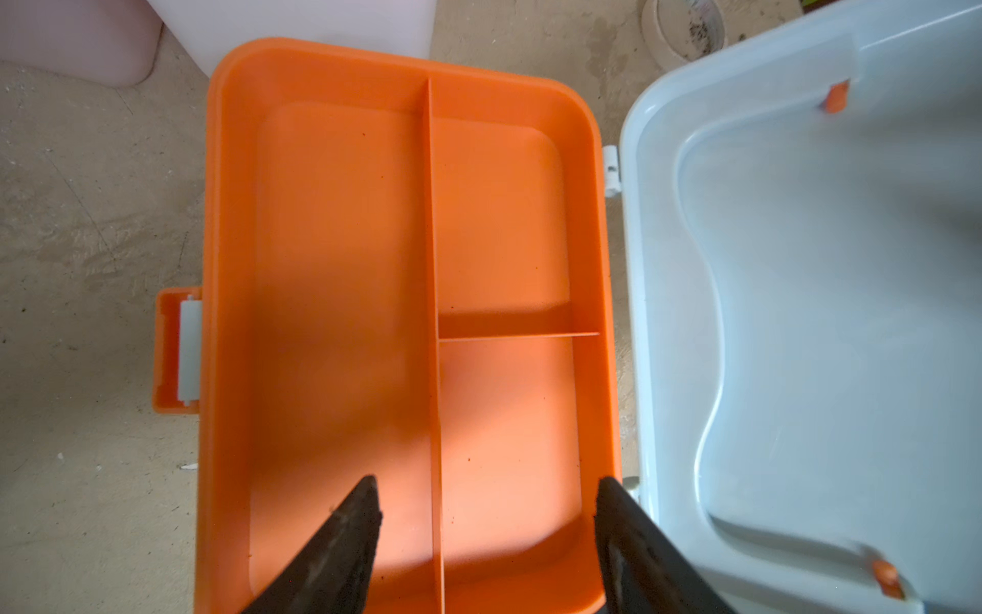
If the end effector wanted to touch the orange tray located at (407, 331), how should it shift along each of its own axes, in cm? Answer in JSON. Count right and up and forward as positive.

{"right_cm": -3.5, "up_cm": 1.1, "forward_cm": 6.4}

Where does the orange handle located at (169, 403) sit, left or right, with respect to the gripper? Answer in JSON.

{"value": "left"}

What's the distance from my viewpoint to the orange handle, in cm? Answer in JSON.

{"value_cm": 12.7}

